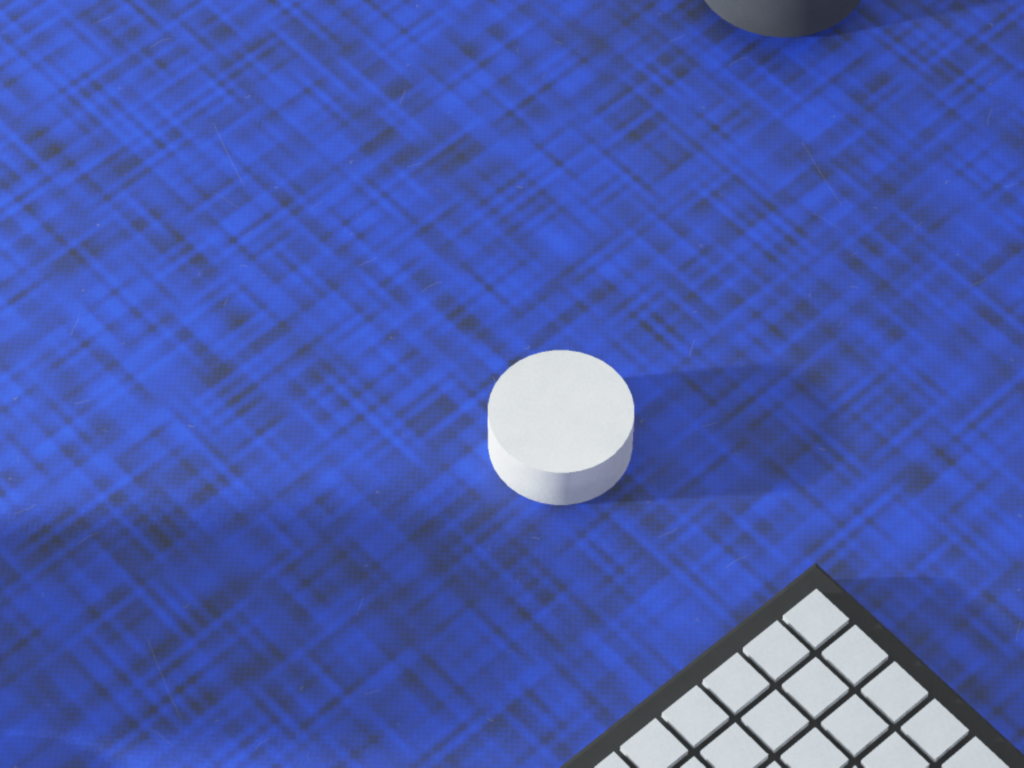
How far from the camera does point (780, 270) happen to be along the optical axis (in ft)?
3.73

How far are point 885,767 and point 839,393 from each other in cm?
16.2

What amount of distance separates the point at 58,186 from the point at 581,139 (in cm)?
20.4

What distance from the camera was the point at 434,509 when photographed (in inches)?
42.40

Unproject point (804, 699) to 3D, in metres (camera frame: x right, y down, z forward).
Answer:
(0.099, 0.107, 1.015)

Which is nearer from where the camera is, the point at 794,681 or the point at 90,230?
the point at 794,681

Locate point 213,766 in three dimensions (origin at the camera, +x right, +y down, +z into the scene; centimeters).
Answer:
(-10.2, 13.0, 102.0)

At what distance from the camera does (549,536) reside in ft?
3.51

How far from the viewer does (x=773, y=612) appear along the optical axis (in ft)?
3.40

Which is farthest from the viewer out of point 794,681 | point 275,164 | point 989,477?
point 275,164

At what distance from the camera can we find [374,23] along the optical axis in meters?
1.20

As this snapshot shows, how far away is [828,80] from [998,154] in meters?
0.07

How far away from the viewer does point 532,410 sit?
1.07 meters

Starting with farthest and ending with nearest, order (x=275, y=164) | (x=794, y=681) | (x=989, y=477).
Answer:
(x=275, y=164) → (x=989, y=477) → (x=794, y=681)

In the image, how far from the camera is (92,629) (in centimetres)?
105.0

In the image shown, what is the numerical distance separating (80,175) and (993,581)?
383 mm

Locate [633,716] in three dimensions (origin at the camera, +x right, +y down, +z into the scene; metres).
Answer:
(0.041, 0.113, 1.015)

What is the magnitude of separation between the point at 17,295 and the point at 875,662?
353 mm

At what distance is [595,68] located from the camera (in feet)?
3.91

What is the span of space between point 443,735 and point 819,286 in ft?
0.77

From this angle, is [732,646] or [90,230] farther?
[90,230]

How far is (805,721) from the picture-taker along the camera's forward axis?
1.01 m
